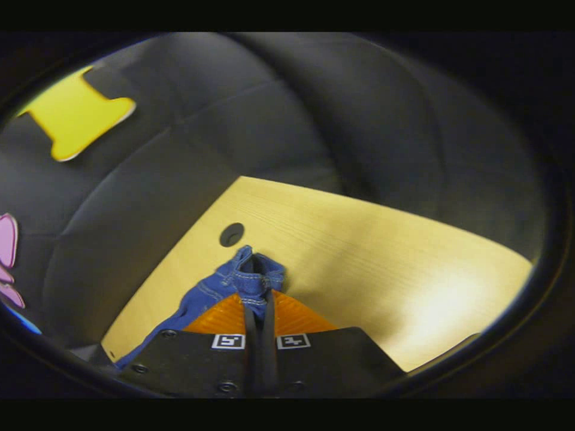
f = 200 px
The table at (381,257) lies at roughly 7.4in from the camera.
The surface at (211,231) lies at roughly 12.7in from the camera.
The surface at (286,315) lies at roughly 3.9in from the camera.
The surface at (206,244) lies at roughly 12.0in from the camera.
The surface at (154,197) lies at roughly 10.0in from the camera.
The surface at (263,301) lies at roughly 4.6in from the camera.
